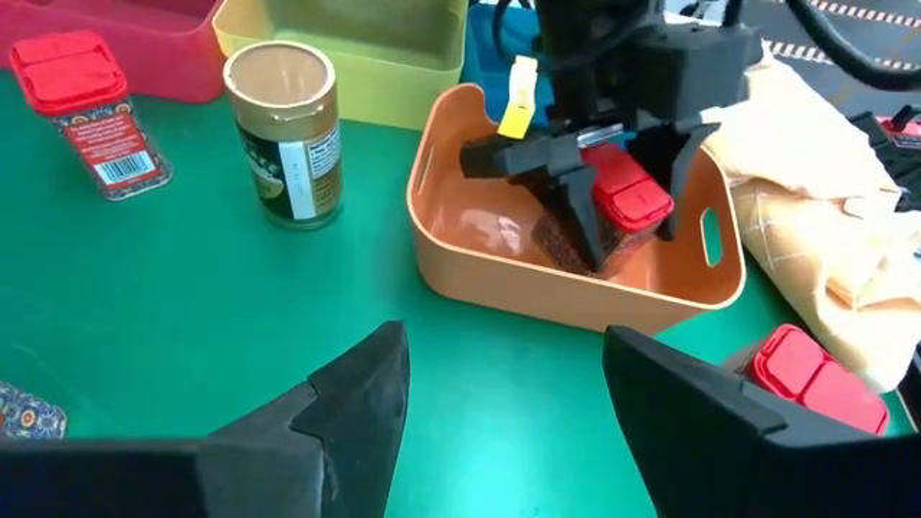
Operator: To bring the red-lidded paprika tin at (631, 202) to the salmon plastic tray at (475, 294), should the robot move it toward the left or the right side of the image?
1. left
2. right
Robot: 1
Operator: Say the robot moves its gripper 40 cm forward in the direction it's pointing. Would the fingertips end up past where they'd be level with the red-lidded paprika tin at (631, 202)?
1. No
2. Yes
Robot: 2
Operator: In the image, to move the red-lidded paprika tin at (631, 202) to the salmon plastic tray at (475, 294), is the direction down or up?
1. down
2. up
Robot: 1
